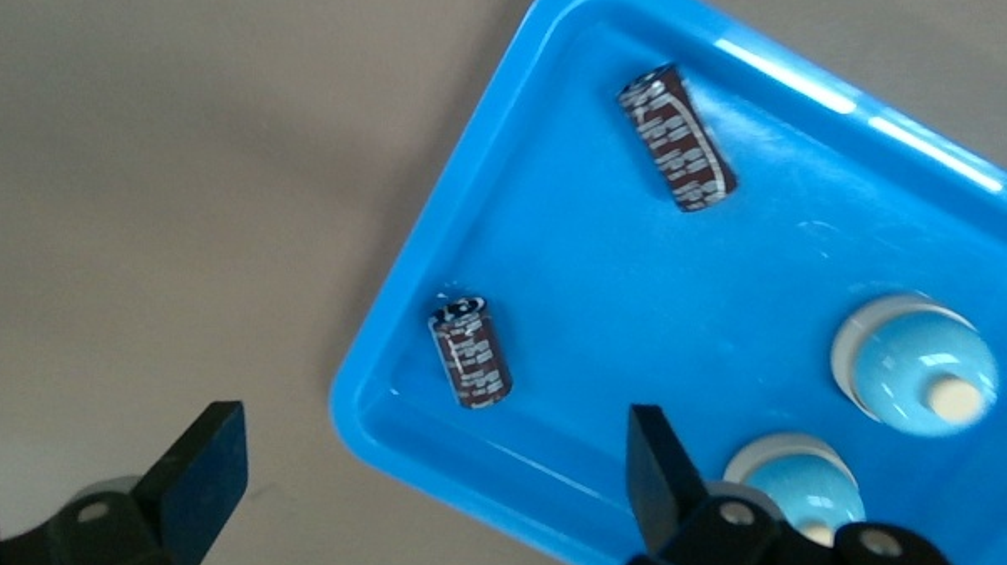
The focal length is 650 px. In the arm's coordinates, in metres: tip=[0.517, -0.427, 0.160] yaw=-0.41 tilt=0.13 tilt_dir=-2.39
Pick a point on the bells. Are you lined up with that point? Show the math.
Bells: pixel (917, 363)
Going straight down, the gripper lands at: (472, 254)
Error right in the picture ~ 0.197 m
Error up in the picture ~ -0.040 m
Picture right, in the arm's axes = (cos(yaw), sin(yaw)) = (cos(-0.41), sin(-0.41)) = (0.917, -0.399)
Picture up, in the arm's axes = (-sin(yaw), cos(yaw)) = (0.399, 0.917)
Move = error right * picture right + error up * picture up = 0.197 * (0.917, -0.399) + (-0.040) * (0.399, 0.917) = (0.165, -0.115) m
Target = tip + move = (0.517, -0.427) + (0.165, -0.115) = (0.682, -0.542) m
Distance to move = sqrt(0.165**2 + (-0.115)**2) = 0.201 m
Lined up (within 0.02 m)? 0.201 >= 0.02, so no
